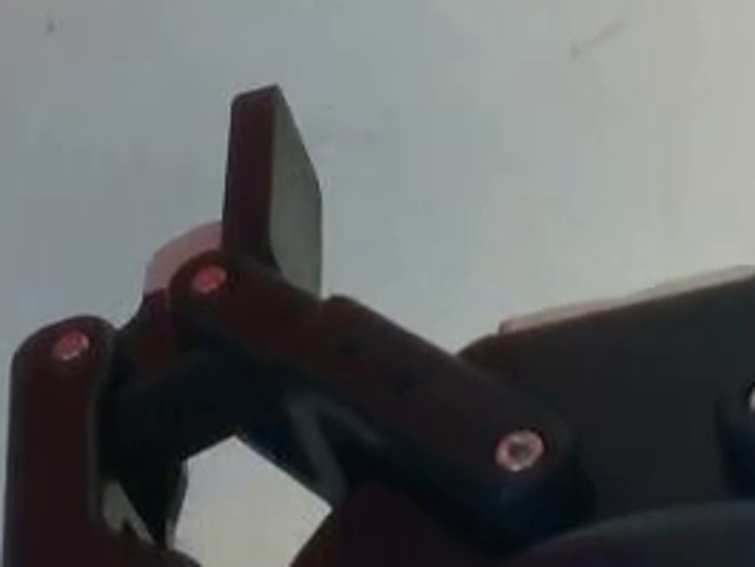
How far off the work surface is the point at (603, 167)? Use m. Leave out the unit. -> 0.000
